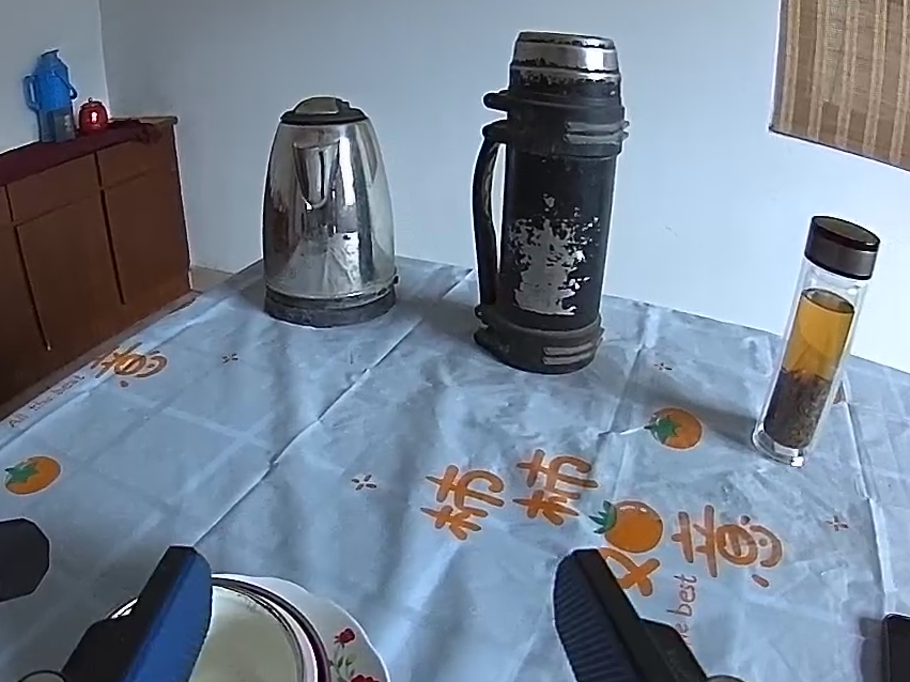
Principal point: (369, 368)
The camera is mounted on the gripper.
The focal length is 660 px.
Where in 3D space is the metal kettle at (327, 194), relative to the camera? Use the camera axes x right, y down, z forward and give the answer in m.
Answer:
[-0.055, -0.209, 0.688]
